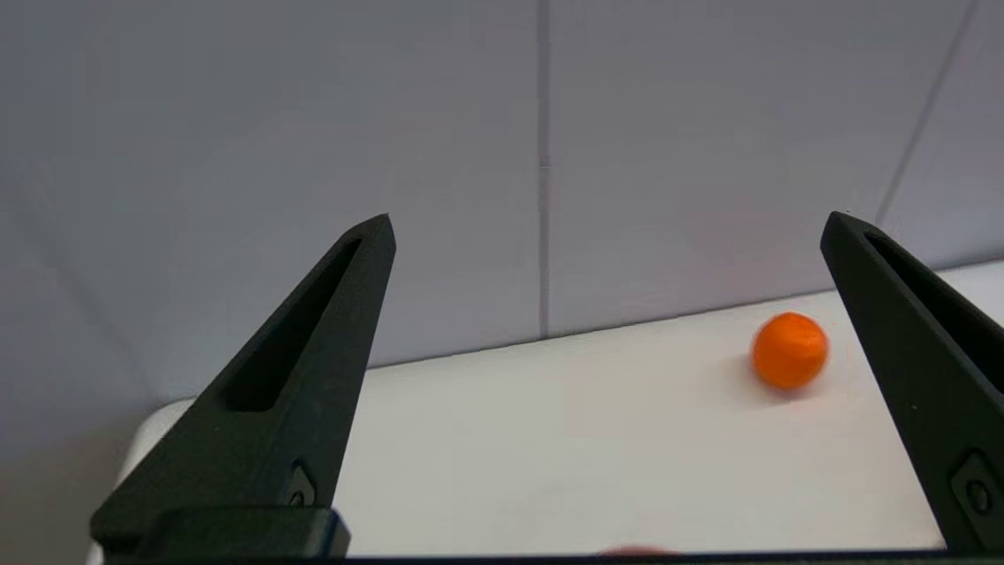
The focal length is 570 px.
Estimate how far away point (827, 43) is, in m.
0.481
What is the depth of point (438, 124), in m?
0.433
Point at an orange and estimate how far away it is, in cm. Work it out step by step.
Position in the image: (790, 345)
Edge pixels: (762, 378), (816, 324)
Size in pixels = sqrt((816 - 762)^2 + (378 - 324)^2) = 76 px
Physical size ≈ 7.7 cm
Depth = focal length * physical size / size in pixels = 570 * 7.7 / 76 = 57.8 cm
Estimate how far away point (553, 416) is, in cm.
57.3
